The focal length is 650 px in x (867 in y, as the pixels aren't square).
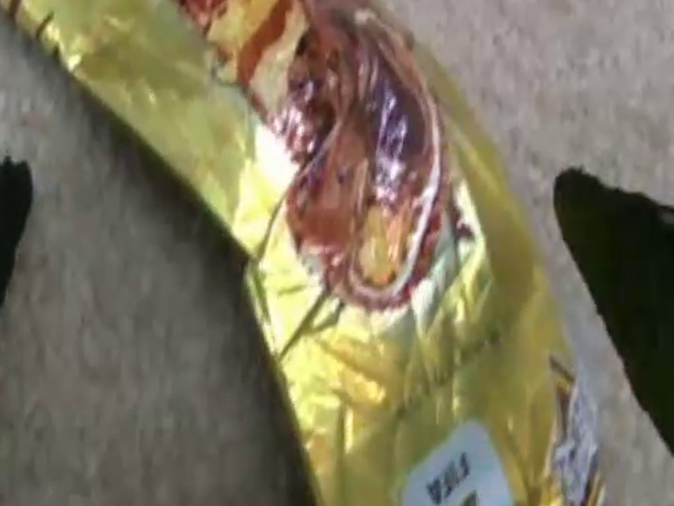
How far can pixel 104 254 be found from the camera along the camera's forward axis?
12.1cm

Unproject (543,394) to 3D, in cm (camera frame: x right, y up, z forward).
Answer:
(3.8, -2.0, 13.1)

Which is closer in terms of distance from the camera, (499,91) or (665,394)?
(665,394)

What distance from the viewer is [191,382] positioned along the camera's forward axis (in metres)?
0.119

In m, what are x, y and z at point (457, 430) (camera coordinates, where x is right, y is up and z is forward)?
(0.021, -0.023, 0.122)

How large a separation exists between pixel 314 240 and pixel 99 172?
0.045 metres

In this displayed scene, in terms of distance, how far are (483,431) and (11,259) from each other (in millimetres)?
87

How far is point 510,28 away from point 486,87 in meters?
0.020

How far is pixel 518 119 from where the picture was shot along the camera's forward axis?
0.174 metres

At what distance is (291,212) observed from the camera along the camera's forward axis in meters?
0.119

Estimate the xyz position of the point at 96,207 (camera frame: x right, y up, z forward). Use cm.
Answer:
(-4.7, 0.7, 12.3)

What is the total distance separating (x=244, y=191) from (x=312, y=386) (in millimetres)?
29

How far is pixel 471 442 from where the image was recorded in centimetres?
12.2

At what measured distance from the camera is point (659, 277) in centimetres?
10.8

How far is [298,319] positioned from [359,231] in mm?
17

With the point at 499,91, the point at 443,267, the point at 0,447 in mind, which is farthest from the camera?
the point at 499,91

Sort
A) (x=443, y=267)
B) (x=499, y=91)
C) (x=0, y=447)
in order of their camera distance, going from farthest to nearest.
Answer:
1. (x=499, y=91)
2. (x=443, y=267)
3. (x=0, y=447)

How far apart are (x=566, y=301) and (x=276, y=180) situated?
7.5 centimetres

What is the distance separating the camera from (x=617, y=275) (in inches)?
4.68

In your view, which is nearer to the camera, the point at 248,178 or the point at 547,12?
the point at 248,178

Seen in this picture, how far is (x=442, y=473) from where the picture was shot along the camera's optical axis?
0.392 feet

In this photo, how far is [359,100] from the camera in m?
0.127

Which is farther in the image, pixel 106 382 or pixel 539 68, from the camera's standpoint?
pixel 539 68
